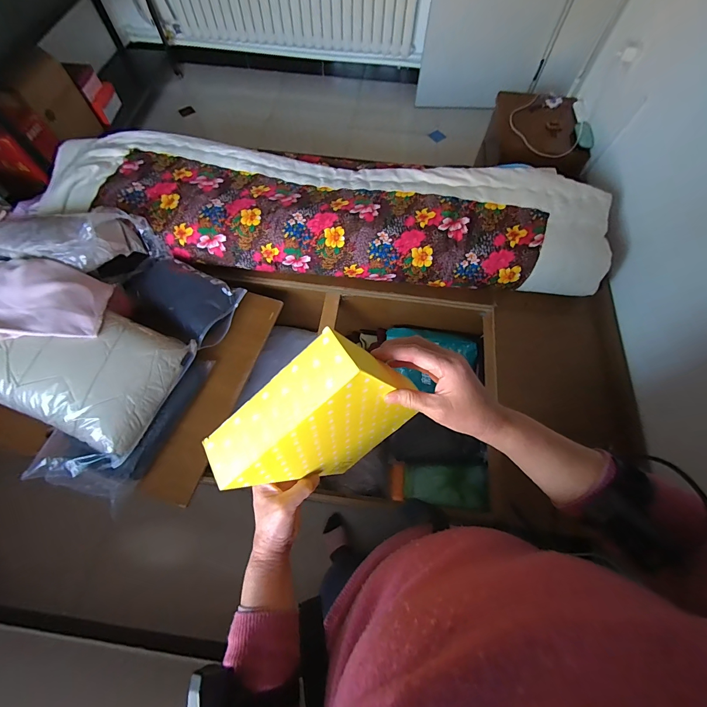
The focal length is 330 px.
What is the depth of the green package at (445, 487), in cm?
125.0
